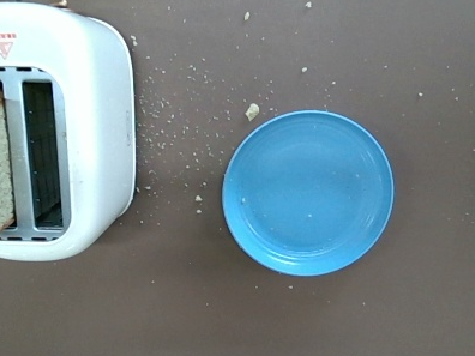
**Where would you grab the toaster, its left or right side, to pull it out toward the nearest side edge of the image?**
Left

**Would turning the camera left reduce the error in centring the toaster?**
Yes

